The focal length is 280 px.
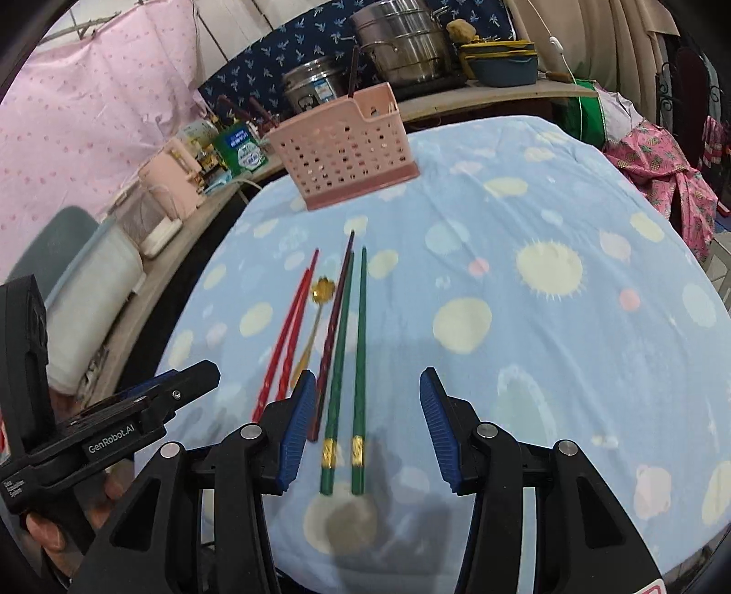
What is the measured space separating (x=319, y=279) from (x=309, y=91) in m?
0.874

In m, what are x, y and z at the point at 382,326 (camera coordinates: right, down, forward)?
(0.012, 0.015, 0.231)

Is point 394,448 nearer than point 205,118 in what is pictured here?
Yes

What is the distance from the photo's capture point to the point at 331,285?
278 mm

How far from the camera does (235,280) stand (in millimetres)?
377

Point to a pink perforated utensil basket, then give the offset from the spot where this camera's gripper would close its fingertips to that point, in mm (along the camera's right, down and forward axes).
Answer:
[346,147], offset (-29, -255, 215)

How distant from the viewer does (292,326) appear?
273 mm

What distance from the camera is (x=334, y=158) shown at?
35.7cm

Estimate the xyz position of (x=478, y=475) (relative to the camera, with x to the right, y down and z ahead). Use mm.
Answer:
(30, 45, 62)

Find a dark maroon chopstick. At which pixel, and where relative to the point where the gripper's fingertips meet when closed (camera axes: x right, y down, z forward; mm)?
(334, 320), offset (-31, -25, 125)

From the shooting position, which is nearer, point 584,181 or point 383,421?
point 383,421

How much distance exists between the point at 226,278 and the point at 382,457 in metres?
0.353

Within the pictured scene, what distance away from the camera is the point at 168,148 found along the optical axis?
0.588 m

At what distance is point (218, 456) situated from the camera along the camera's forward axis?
0.063 m

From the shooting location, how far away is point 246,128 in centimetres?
70.4

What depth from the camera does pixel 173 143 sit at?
58.4 centimetres

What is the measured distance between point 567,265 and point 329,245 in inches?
10.29

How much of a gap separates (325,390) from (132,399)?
144mm

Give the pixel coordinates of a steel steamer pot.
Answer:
(402, 41)

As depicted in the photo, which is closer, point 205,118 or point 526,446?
point 526,446
